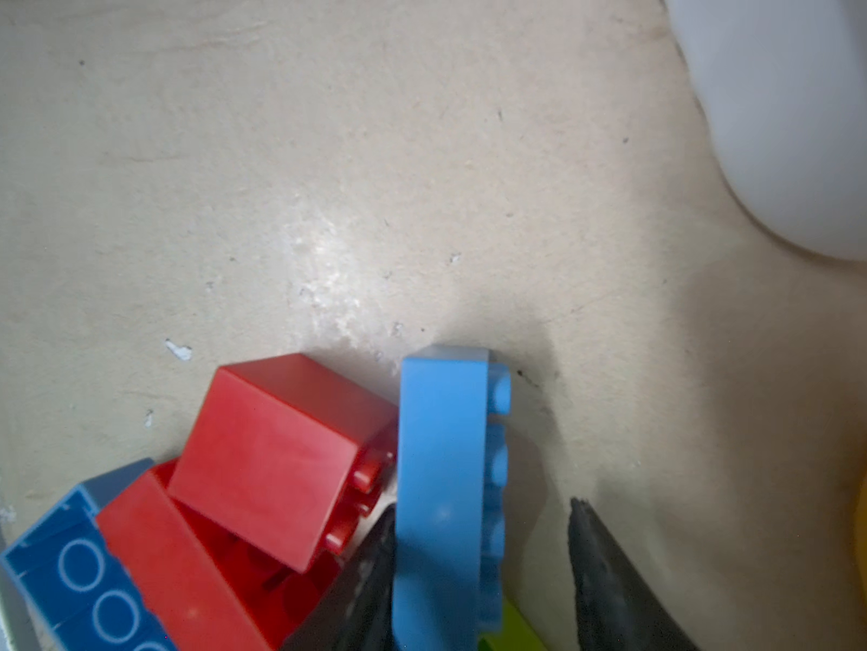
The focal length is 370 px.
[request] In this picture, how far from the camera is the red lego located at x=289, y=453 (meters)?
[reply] 0.084 meters
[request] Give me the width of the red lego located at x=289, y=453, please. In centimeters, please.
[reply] 4.7 centimeters
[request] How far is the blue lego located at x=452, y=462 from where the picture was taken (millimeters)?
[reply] 78 millimeters
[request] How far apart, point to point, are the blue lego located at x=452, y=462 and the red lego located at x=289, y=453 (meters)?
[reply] 0.039 meters
